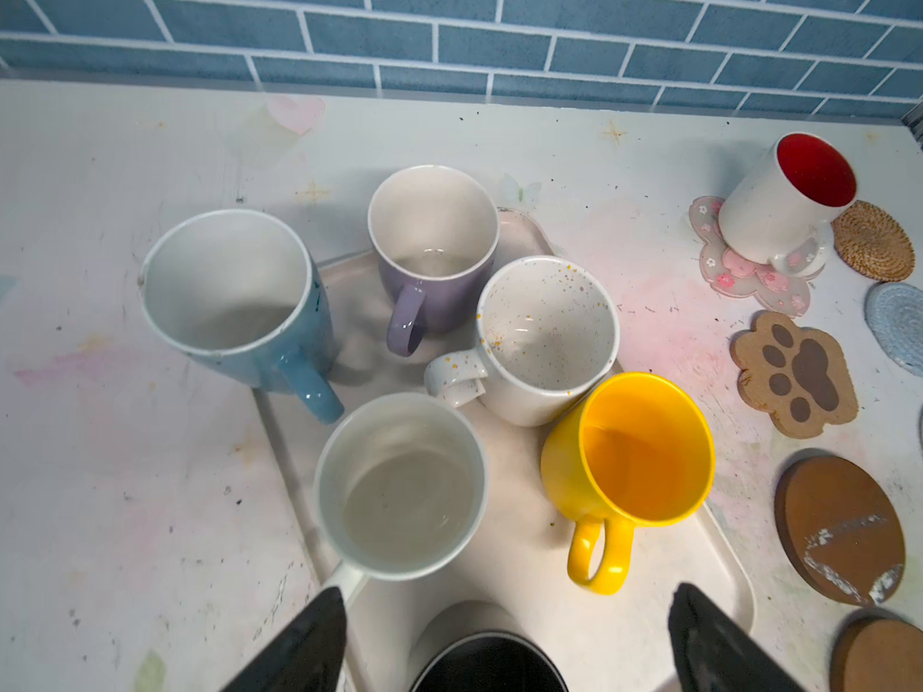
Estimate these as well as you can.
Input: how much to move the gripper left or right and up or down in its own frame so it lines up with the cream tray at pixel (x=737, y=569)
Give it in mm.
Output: 175 right; 173 down
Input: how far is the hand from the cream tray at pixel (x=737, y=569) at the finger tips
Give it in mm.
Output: 281
